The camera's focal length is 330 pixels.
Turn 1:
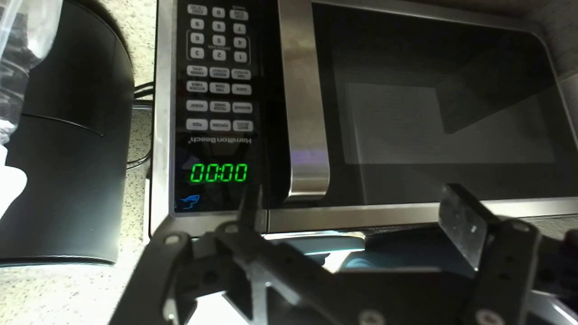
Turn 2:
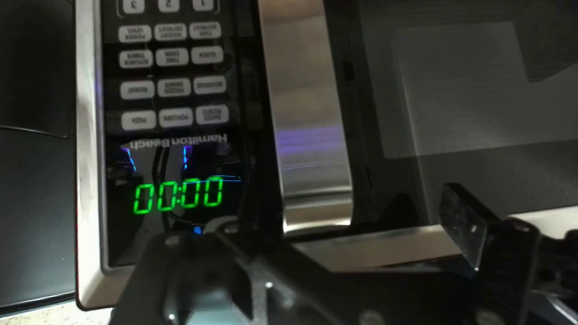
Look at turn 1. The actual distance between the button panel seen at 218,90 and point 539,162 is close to 36 cm.
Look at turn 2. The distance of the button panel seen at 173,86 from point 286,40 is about 7 cm.
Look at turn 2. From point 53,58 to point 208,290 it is 29 cm.
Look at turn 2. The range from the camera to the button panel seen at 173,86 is 18 cm.
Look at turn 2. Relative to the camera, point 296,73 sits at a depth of 15 cm.
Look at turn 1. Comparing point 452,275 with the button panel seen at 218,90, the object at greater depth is the button panel seen at 218,90.
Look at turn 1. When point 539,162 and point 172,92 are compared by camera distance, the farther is point 539,162.
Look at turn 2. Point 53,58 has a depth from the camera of 29 cm.
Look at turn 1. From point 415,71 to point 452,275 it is 31 cm.
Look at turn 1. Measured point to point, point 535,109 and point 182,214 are 42 cm apart.
